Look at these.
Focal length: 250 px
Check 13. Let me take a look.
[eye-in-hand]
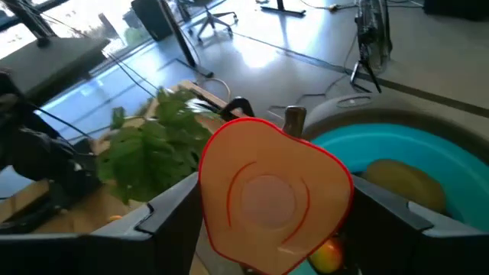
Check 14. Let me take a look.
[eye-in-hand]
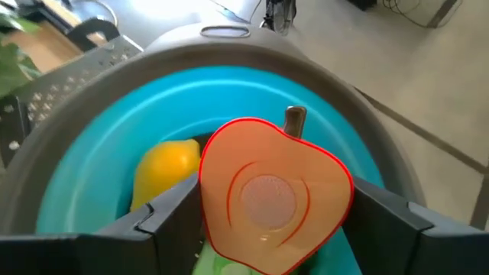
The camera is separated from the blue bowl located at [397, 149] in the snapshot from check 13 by 23.8 centimeters.
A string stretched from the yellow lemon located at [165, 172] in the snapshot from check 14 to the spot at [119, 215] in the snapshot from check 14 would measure 4.0 centimeters.
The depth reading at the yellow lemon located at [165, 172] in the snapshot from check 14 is 14.8 centimeters.
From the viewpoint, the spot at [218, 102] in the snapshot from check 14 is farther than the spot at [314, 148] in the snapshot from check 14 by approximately 9.8 centimeters.
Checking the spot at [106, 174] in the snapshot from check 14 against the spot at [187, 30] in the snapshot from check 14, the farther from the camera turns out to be the spot at [187, 30] in the snapshot from check 14.
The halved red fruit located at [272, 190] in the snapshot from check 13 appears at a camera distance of 8.7 centimeters.
